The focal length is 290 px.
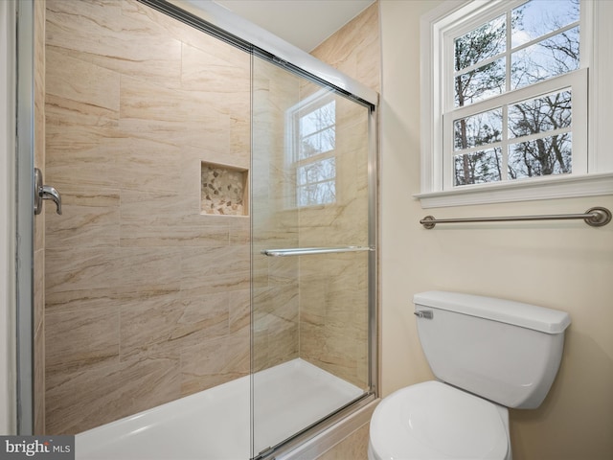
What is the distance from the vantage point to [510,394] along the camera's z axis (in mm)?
1042

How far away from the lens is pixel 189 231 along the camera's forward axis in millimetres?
1657

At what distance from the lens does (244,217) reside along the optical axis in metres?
1.87

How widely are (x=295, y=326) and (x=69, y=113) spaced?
138 centimetres

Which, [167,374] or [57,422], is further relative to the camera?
[167,374]

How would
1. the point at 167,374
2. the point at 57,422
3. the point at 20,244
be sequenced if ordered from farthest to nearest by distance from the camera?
the point at 167,374 → the point at 57,422 → the point at 20,244

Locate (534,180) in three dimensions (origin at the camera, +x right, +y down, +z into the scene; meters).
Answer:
(0.87, -0.19, 1.13)

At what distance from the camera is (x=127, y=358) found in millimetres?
1477

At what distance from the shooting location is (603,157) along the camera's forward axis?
101 cm

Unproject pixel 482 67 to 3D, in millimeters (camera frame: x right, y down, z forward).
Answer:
(820, -757, 1374)

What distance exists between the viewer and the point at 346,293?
1580 millimetres

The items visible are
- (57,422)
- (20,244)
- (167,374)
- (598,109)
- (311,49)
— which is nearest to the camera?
(20,244)

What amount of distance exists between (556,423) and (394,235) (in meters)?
0.98

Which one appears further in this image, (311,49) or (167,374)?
(311,49)

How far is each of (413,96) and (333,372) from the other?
1501mm

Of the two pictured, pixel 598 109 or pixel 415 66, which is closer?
pixel 598 109

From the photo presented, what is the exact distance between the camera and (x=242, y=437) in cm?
146

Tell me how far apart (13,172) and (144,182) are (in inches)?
33.4

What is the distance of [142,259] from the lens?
151 centimetres

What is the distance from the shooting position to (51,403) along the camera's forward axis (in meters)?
1.29

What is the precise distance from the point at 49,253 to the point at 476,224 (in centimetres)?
186

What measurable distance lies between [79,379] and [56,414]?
151 mm

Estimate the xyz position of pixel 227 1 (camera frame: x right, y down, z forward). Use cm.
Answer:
(-44, -128, 164)
